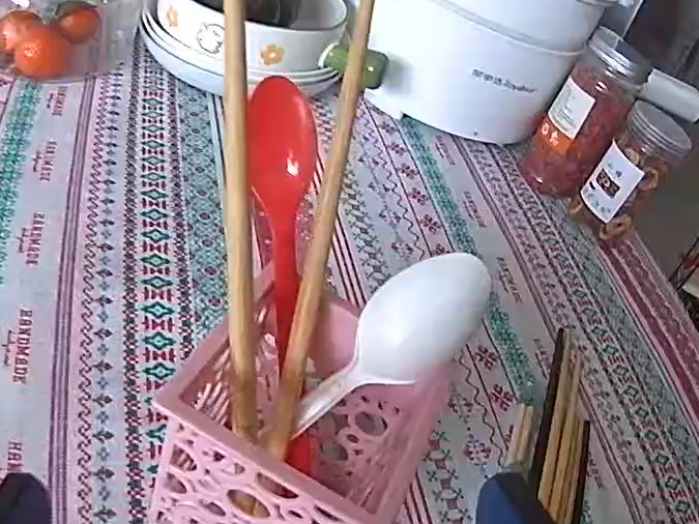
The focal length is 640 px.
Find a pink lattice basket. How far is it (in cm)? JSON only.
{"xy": [290, 482], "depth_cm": 17.1}
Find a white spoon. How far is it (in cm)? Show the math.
Pixel: (419, 316)
Edge pixels: (366, 305), (414, 382)
Size in pixels = sqrt((414 - 366)**2 + (382 - 305)**2) = 91 px
Real size ~ 3.0 cm
Distance from the camera = focal length * real size / size in pixels = 640 * 3.0 / 91 = 21.1 cm
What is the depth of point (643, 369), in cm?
39.6
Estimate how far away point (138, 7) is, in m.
0.45
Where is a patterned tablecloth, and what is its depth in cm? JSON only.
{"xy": [104, 306], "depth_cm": 31.7}
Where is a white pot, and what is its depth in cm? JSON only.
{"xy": [477, 33], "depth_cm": 43.1}
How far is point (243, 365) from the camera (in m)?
0.20
